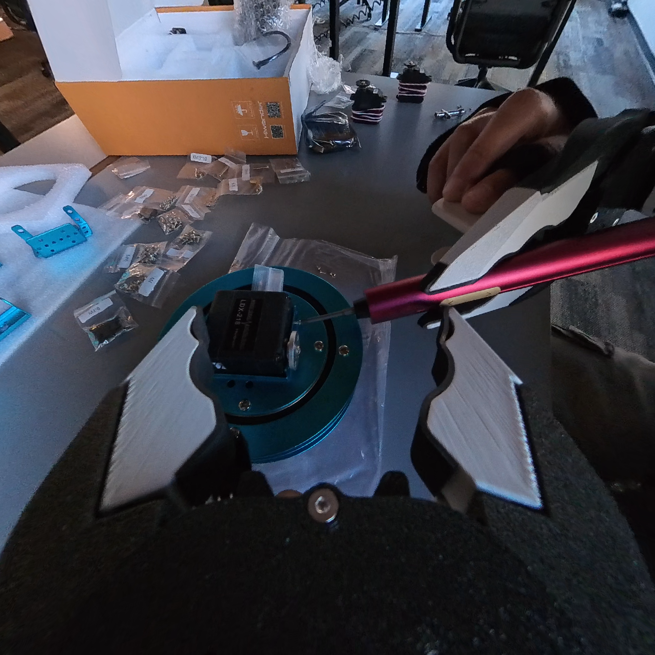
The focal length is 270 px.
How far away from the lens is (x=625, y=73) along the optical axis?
91.16 inches

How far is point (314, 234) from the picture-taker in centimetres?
31.1

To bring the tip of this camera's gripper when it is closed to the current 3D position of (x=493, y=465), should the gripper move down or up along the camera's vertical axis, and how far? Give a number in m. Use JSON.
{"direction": "down", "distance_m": 0.046}

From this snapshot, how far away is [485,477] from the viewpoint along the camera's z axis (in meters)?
0.060

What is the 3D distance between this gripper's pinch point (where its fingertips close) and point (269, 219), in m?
0.218

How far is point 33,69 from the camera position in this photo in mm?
2688

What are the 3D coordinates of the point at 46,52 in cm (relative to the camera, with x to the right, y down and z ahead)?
(-31.7, -31.1, 31.1)

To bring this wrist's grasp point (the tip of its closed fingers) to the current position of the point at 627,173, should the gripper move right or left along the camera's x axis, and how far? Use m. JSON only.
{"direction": "right", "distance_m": 0.159}

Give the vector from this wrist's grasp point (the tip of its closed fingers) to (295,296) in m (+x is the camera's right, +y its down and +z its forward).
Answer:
(-0.020, -0.005, 0.021)

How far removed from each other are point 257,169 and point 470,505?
426mm

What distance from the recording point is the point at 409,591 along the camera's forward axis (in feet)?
0.136

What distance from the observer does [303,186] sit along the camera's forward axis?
35.6 cm

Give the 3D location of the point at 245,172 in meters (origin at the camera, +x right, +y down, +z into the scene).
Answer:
(-0.110, -0.208, 0.369)

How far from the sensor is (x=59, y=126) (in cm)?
45.7

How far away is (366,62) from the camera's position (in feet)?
8.403

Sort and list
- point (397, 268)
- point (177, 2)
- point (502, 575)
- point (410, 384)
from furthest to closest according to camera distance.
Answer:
1. point (177, 2)
2. point (397, 268)
3. point (410, 384)
4. point (502, 575)

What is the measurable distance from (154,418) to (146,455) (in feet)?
0.035

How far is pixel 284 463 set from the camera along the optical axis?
0.636 ft

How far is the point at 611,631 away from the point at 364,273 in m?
0.260

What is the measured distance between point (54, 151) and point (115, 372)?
0.427 meters

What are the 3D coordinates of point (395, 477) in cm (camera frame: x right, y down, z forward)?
(1.5, 3.2, 5.9)

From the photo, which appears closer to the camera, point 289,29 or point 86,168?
point 86,168

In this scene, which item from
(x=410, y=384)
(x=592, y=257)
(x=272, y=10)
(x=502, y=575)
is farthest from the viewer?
(x=272, y=10)

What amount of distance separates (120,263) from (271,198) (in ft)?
0.605

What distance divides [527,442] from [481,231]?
0.318ft

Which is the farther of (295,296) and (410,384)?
(410,384)

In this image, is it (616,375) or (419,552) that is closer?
(419,552)
